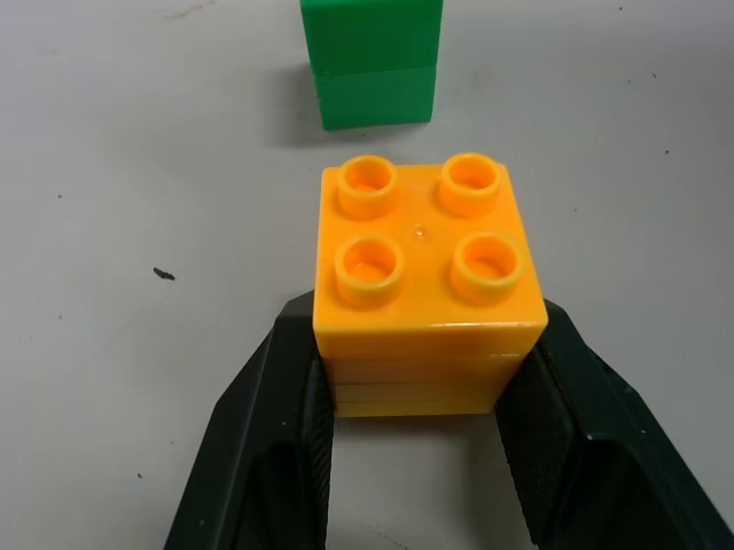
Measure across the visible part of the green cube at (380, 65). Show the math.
Actual span ≈ 3.1 cm
Edges: (311, 65), (436, 65)
Span in pixels = 436 − 311 = 125 px
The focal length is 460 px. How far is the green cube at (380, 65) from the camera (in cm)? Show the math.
Distance from the camera = focal length × actual span ÷ span in pixels = 460 × 3.1 ÷ 125 = 11.4 cm
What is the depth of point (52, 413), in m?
0.097
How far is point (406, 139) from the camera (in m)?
0.130
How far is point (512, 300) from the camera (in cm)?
6.6
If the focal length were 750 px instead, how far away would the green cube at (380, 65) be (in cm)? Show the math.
Distance from the camera = focal length × actual span ÷ span in pixels = 750 × 3.1 ÷ 125 = 18.6 cm
